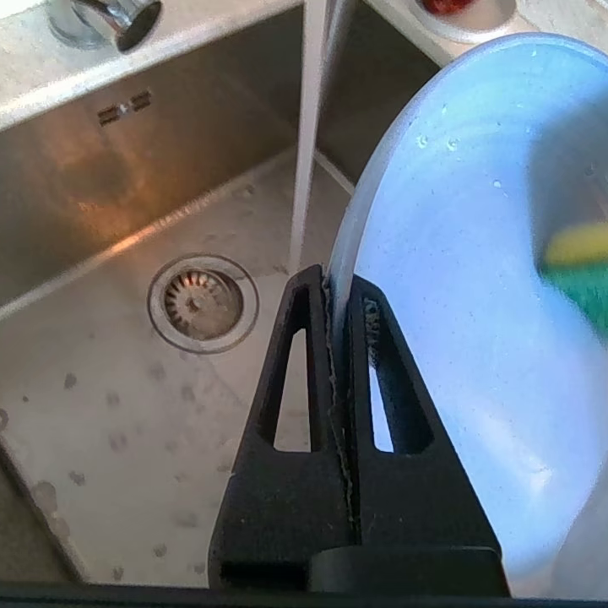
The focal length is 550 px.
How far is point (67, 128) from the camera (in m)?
0.459
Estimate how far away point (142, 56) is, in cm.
45.7
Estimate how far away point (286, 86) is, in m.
0.597
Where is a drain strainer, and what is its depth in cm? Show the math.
Position in the image: (203, 292)
Opposite edges: (148, 304), (257, 304)
Apparent size = 257 - 148 = 109 px
Real size ≈ 12.0 cm
Depth = focal length × real size / apparent size = 550 × 12.0 / 109 = 60.6 cm
